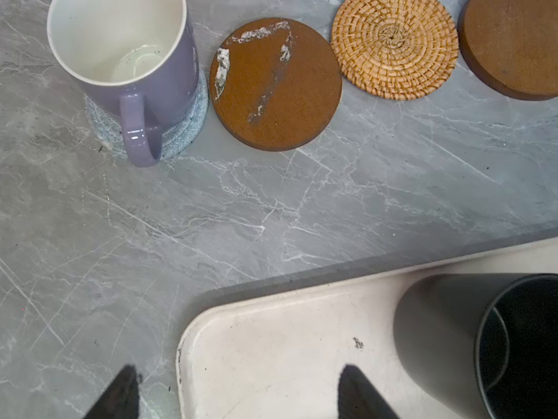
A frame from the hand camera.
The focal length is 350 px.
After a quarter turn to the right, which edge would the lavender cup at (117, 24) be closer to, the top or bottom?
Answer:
top
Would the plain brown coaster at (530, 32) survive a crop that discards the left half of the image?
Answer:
yes
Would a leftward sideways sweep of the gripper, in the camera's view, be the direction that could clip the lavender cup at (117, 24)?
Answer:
yes
